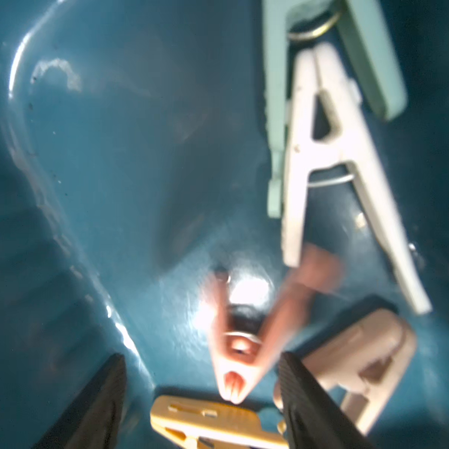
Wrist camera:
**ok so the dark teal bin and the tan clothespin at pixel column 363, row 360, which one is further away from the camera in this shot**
the dark teal bin

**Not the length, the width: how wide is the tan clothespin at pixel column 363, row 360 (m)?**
0.030 m

